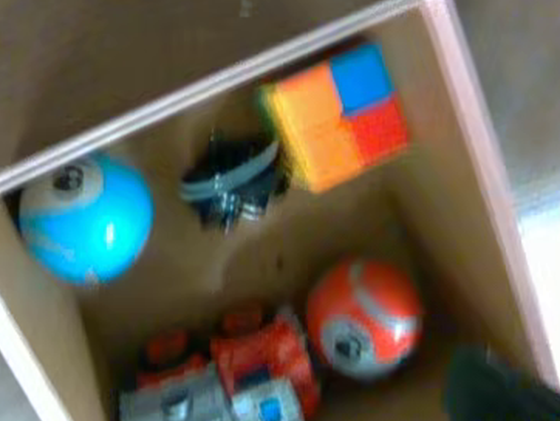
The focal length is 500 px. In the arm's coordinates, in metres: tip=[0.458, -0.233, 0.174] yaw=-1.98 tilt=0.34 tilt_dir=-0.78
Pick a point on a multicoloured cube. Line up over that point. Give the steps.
Multicoloured cube: at (330, 106)
Going straight down, the gripper lands at: (165, 213)
Error right in the image ≈ 0.072 m
Error up in the image ≈ 0.056 m
Image right, in the arm's axes = (cos(yaw), sin(yaw)) = (cos(-1.98), sin(-1.98)) = (-0.398, -0.917)
Image up, in the arm's axes = (-sin(yaw), cos(yaw)) = (0.917, -0.398)
Move = error right × image right + error up × image up = 0.072 × (-0.398, -0.917) + 0.056 × (0.917, -0.398) = (0.023, -0.088) m
Target = tip + move = (0.458, -0.233) + (0.023, -0.088) = (0.481, -0.321) m
Distance to move = √(0.023² + (-0.088)²) = 0.091 m
Lined up before the move (within 0.02 m)? 0.091 ≥ 0.02, so no
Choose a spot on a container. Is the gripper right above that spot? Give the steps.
Container: at (420, 214)
Going straight down, the gripper lands at: (165, 213)
Error right in the image ≈ 0.128 m
Error up in the image ≈ 0.003 m
Image right, in the arm's axes = (cos(yaw), sin(yaw)) = (cos(-1.98), sin(-1.98)) = (-0.398, -0.917)
Image up, in the arm's axes = (-sin(yaw), cos(yaw)) = (0.917, -0.398)
Move = error right × image right + error up × image up = 0.128 × (-0.398, -0.917) + 0.003 × (0.917, -0.398) = (-0.048, -0.119) m
Target = tip + move = (0.458, -0.233) + (-0.048, -0.119) = (0.410, -0.352) m
Distance to move = √((-0.048)² + (-0.119)²) = 0.128 m
Lined up (within 0.02 m)? 0.128 ≥ 0.02, so no
